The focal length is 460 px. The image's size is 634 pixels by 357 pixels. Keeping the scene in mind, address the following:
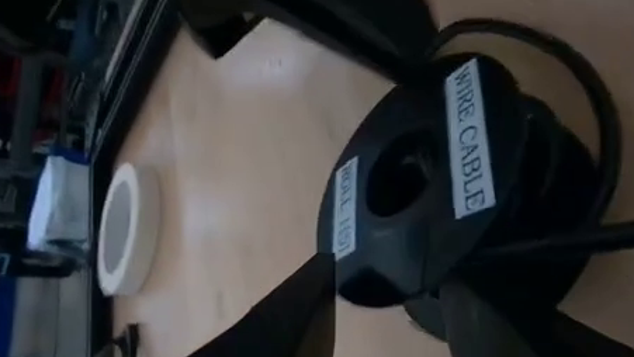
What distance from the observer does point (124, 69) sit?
51.8 cm

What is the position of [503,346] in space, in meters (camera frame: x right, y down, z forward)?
(0.031, 0.028, 0.073)

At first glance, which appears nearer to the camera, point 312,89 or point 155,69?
point 312,89

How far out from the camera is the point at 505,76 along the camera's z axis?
99mm

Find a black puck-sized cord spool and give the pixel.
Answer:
(421,184)

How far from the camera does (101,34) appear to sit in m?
2.660

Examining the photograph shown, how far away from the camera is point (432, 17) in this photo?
113 mm

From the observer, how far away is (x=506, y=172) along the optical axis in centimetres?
8.9

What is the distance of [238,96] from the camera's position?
30.0 centimetres

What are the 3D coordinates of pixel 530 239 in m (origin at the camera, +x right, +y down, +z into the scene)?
(0.044, 0.013, 0.090)

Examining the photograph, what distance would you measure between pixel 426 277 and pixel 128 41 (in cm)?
49.8

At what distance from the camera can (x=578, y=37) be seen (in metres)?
0.122

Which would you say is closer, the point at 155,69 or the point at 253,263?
the point at 253,263

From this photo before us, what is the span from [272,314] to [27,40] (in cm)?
12.2

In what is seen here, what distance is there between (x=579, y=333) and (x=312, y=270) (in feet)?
0.162

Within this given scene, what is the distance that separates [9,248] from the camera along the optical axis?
3489 millimetres

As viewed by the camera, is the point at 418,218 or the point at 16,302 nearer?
the point at 418,218

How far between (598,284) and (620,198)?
2.2cm
